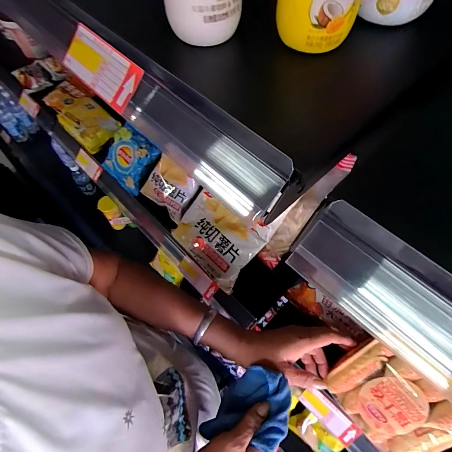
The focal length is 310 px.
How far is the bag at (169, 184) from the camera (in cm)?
61.1
